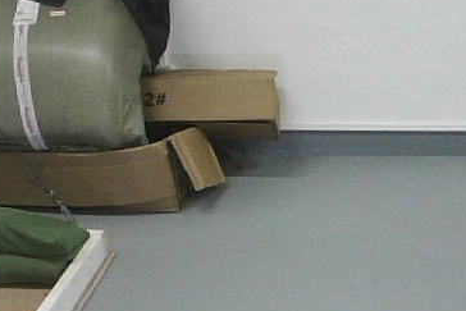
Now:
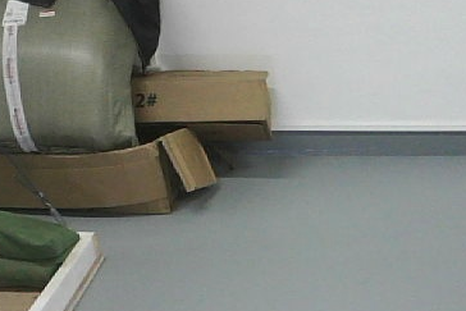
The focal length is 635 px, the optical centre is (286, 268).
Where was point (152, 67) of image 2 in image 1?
[162, 66]
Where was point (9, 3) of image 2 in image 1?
[20, 2]
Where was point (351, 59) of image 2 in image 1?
[360, 59]
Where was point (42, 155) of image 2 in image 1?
[53, 153]
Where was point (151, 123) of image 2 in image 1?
[160, 122]
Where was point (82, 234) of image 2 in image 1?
[92, 232]
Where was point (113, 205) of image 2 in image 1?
[122, 203]
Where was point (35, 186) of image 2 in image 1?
[45, 184]
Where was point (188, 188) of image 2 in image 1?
[197, 187]
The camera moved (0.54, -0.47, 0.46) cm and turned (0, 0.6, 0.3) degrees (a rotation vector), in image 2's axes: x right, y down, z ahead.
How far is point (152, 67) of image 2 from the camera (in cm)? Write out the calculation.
In image 1: (162, 66)
Lens distortion: small
With the camera's turn undone = (162, 66) rotated by (0, -0.6, -0.3) degrees = (154, 66)
Disparity in x = 154 − 152 = 2 px, too small to triangulate
Estimated depth ≈ 248.4 cm
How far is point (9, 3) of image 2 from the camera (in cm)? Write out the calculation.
In image 1: (20, 2)
Lens distortion: small
With the camera's turn undone = (20, 2) rotated by (0, -0.6, -0.3) degrees = (11, 2)
Disparity in x = 11 − 9 = 2 px, too small to triangulate
Estimated depth ≈ 206.4 cm
